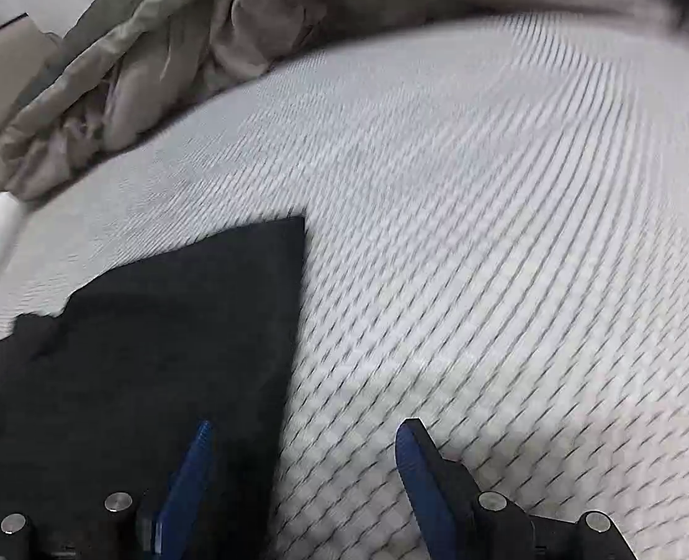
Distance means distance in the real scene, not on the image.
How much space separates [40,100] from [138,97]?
0.639 feet

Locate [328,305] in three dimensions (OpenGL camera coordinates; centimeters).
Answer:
(-0.8, -1.2, -18.4)

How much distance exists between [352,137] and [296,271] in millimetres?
152

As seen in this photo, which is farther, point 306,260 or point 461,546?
point 306,260

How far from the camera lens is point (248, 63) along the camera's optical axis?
0.525m

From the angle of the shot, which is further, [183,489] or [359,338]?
[359,338]

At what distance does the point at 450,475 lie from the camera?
0.081 meters

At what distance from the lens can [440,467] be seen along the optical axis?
8.4cm

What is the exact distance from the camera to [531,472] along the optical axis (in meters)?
0.102

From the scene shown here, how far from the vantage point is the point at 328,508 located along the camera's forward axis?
11.5 cm

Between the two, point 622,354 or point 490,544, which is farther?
point 622,354

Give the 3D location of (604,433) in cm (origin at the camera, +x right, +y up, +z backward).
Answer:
(9.3, -4.9, -10.2)

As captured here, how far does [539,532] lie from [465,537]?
0.058 ft

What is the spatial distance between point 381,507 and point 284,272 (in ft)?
0.422

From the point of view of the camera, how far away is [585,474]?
0.094 m

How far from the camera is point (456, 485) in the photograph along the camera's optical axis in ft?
0.252

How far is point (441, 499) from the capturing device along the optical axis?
0.072 m
